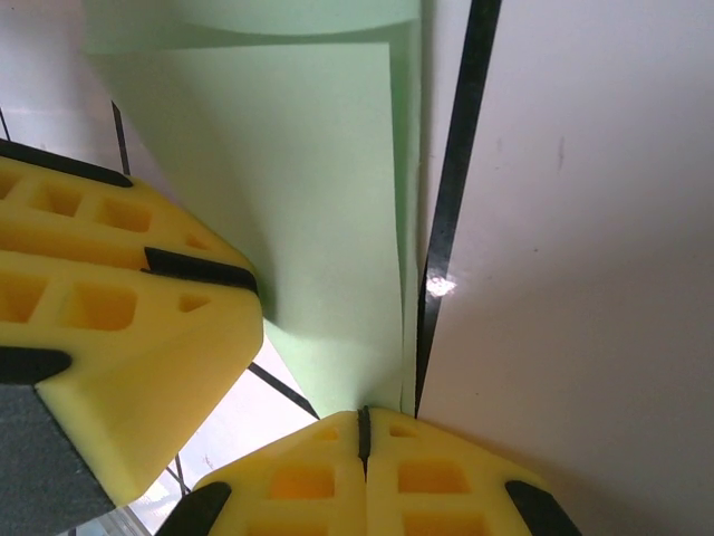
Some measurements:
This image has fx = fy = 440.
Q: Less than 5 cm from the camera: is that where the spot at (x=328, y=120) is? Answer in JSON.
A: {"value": false}
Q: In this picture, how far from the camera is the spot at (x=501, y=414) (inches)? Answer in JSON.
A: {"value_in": 2.9}
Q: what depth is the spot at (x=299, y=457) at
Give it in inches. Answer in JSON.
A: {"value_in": 2.8}
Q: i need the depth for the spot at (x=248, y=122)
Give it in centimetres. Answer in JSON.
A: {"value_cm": 8.2}
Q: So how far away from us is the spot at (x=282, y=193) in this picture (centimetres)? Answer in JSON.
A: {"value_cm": 8.4}
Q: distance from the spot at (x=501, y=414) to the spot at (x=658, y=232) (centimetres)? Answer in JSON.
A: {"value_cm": 3.8}
